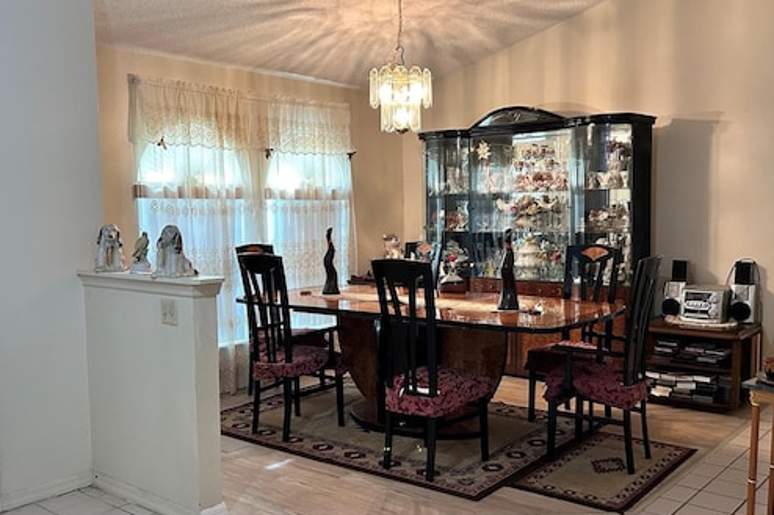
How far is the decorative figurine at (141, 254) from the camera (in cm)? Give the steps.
Opposite edges: (142, 231), (142, 272)
Real size ≈ 20.1 cm
Apparent size = 272 - 231 = 41 px
Focal length ≈ 730 px
Distance = focal length · real size / apparent size = 730 · 20.1 / 41 = 357.9 cm
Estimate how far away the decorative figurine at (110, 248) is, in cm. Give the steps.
Opposite edges: (110, 224), (110, 272)
Real size ≈ 23.3 cm
Apparent size = 272 - 224 = 48 px
Distance = focal length · real size / apparent size = 730 · 23.3 / 48 = 354.4 cm
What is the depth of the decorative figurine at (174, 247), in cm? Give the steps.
Opposite edges: (173, 224), (173, 277)
Real size ≈ 23.5 cm
Apparent size = 277 - 224 = 53 px
Distance = focal length · real size / apparent size = 730 · 23.5 / 53 = 323.7 cm
